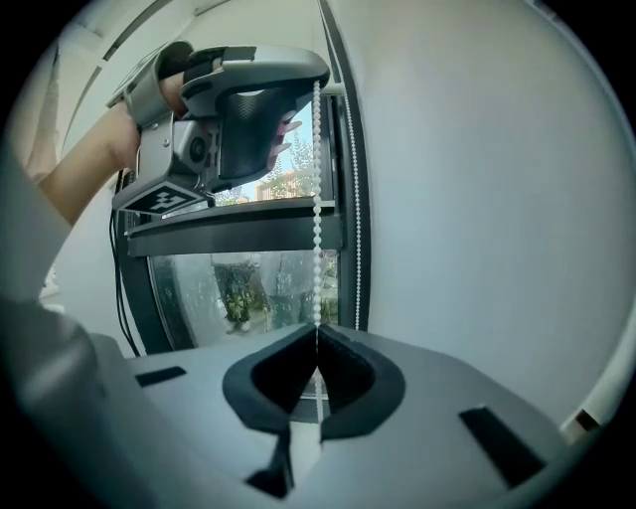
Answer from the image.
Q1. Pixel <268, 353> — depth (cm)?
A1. 6.4

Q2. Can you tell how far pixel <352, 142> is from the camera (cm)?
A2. 19.6

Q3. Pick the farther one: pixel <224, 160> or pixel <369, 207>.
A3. pixel <369, 207>

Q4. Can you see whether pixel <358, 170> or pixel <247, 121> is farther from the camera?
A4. pixel <358, 170>

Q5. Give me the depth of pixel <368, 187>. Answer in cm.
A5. 20.2

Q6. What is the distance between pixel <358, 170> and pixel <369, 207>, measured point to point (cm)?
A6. 5.7

